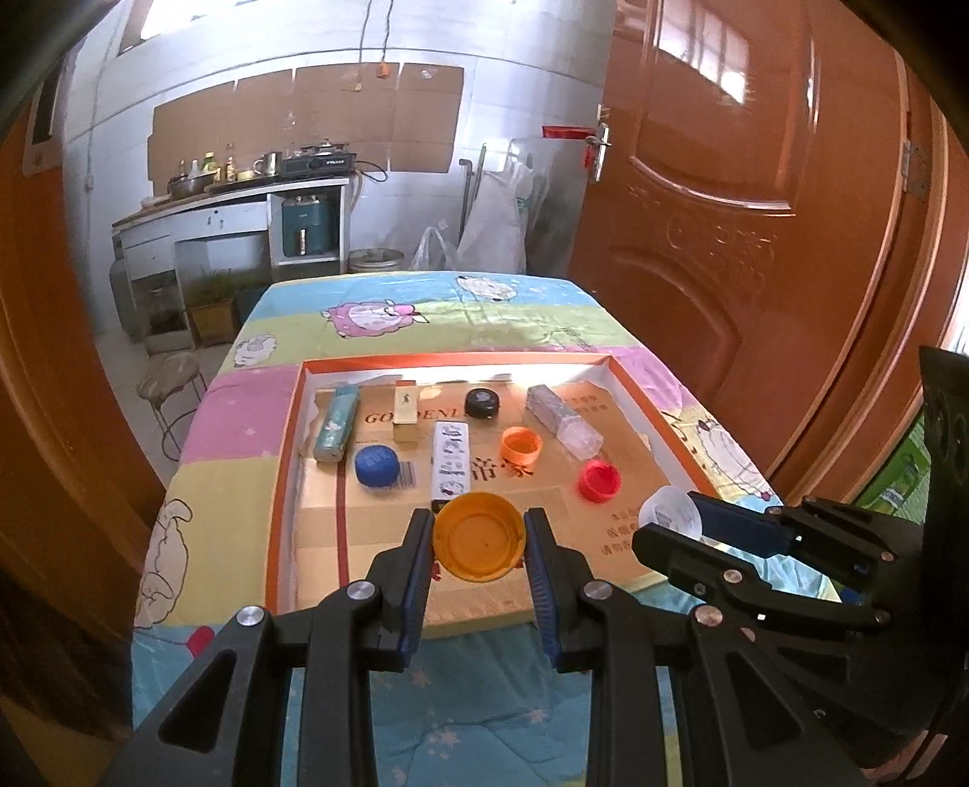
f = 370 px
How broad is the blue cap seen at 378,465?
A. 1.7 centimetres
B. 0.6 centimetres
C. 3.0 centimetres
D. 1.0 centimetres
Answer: C. 3.0 centimetres
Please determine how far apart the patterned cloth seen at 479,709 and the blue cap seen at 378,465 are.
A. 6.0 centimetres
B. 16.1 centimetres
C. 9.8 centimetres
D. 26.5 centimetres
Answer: B. 16.1 centimetres
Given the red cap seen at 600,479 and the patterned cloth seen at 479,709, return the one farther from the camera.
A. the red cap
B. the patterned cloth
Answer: A. the red cap
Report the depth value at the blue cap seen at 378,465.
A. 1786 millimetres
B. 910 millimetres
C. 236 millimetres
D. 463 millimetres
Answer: C. 236 millimetres
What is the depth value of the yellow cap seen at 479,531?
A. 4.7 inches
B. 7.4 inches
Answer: A. 4.7 inches
